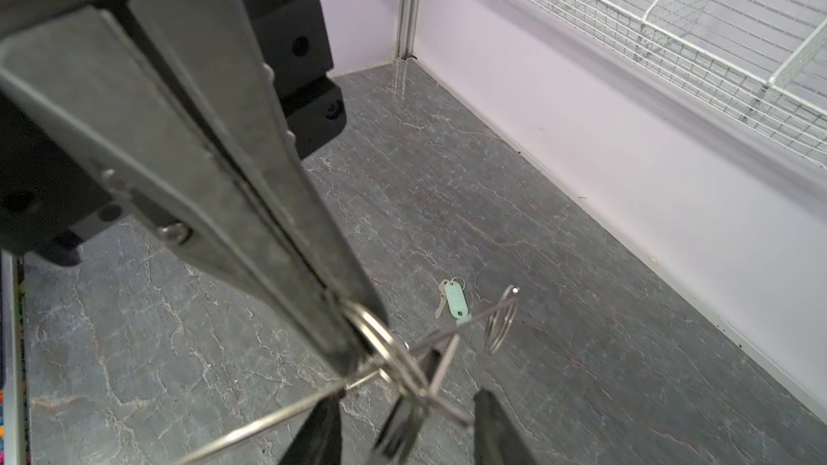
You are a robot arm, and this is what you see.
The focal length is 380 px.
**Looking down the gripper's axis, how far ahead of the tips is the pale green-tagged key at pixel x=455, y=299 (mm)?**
Roughly 315 mm.

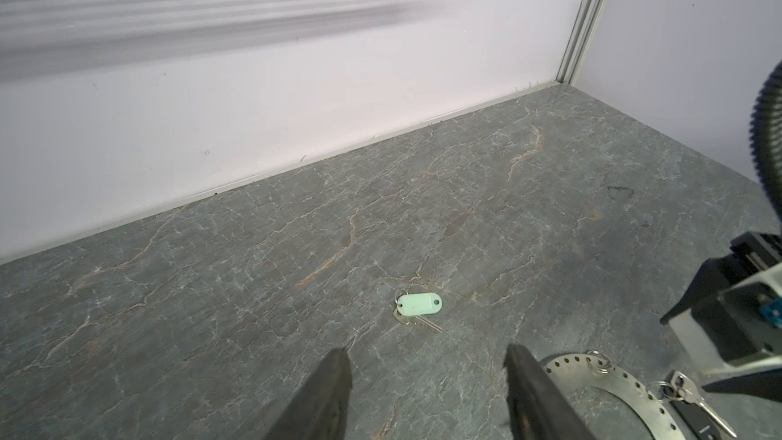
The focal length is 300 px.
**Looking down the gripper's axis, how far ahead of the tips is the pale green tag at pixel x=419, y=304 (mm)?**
Roughly 178 mm.

